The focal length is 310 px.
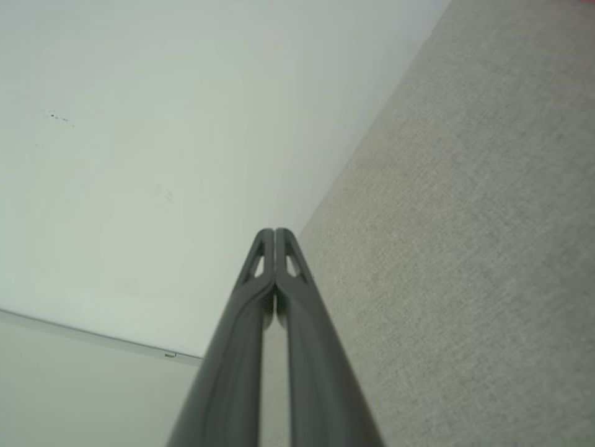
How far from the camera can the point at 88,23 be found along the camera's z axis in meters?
0.481

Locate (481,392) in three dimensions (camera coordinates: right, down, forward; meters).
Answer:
(0.094, 0.086, 0.160)

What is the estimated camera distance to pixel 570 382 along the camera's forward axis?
0.430ft

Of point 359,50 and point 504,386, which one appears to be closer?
point 504,386

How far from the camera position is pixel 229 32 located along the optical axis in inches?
19.98

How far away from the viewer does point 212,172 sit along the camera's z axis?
66.0 cm

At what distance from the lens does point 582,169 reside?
15.3 centimetres

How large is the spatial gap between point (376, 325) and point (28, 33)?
723mm

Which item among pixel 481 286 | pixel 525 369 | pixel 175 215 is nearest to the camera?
pixel 525 369

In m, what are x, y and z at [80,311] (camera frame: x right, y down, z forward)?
(-0.697, 0.284, 0.914)

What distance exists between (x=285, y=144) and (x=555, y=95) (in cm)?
49.4

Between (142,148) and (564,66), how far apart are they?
65.6 centimetres

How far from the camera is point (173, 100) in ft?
1.854

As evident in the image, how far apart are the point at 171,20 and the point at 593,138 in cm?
57.8

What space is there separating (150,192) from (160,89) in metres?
0.237

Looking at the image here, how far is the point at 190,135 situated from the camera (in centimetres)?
60.7

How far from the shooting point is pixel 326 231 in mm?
393

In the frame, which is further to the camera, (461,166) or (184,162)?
(184,162)

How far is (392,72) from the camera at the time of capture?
1.842 ft

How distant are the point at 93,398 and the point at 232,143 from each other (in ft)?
2.997

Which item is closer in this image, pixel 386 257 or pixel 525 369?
pixel 525 369

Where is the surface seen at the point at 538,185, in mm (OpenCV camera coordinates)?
(129, -21, 170)

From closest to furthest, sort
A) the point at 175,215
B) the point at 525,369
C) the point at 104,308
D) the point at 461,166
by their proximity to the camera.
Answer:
the point at 525,369 → the point at 461,166 → the point at 175,215 → the point at 104,308
